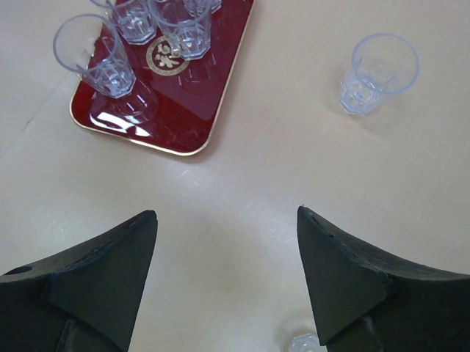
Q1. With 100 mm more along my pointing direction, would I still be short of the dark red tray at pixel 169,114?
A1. yes

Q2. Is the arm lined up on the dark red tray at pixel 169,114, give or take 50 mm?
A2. no

